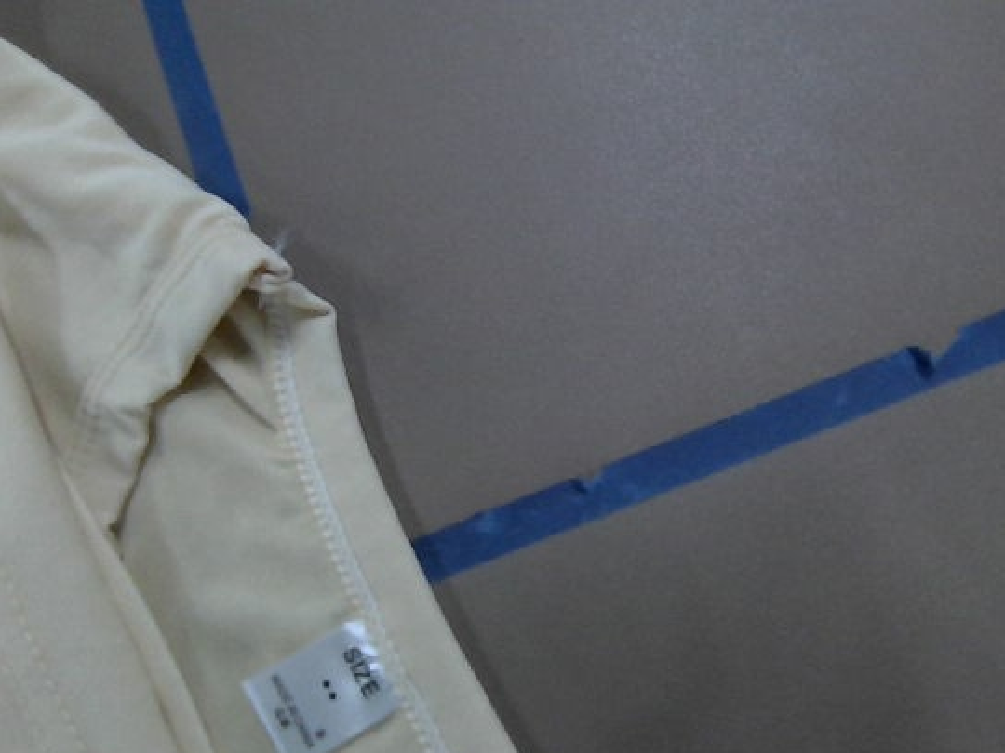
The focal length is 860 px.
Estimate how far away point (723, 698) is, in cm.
16.8
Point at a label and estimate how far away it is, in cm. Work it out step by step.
Location: (317, 698)
Opposite edges: (266, 728), (380, 664)
Size in the image = √((380 - 266)² + (728 - 664)²) = 131 px
Actual size ≈ 2.7 cm
Distance = focal length × actual size / size in the image = 860 × 2.7 / 131 = 17.7 cm
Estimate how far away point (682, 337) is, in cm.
18.5
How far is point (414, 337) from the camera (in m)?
0.192
